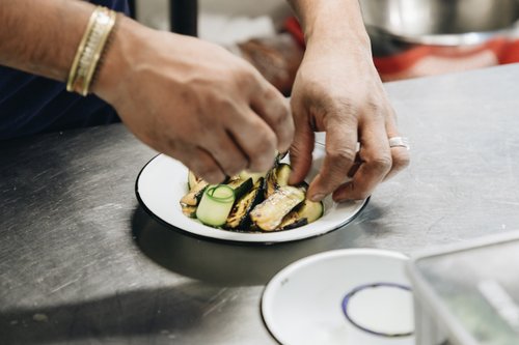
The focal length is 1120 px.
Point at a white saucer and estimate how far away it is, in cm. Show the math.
Location: (339, 291)
Opposite edges: (262, 305), (411, 295)
Apparent span = sqrt((411 - 262)^2 + (305 - 295)^2) = 149 px
Actual span: about 12.1 cm
Depth = focal length * actual span / apparent span = 1120 * 12.1 / 149 = 91.0 cm
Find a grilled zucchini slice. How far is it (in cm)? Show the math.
Location: (276, 207)
Opposite edges: (255, 225), (302, 188)
Apparent span = sqrt((302 - 255)^2 + (225 - 188)^2) = 60 px
Actual span: about 5.5 cm
Depth = focal length * actual span / apparent span = 1120 * 5.5 / 60 = 102.7 cm
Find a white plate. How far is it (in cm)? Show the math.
Location: (173, 188)
Opposite edges: (136, 192), (352, 219)
Apparent span = sqrt((352 - 136)^2 + (219 - 192)^2) = 218 px
Actual span: about 20.2 cm
Depth = focal length * actual span / apparent span = 1120 * 20.2 / 218 = 103.8 cm
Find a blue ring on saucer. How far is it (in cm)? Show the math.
Location: (371, 287)
Opposite edges: (351, 290), (408, 336)
Apparent span = sqrt((408 - 351)^2 + (336 - 290)^2) = 73 px
Actual span: about 6.0 cm
Depth = focal length * actual span / apparent span = 1120 * 6.0 / 73 = 92.1 cm
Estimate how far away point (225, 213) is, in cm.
102.3
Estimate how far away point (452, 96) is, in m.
1.34
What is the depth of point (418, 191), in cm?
111.5
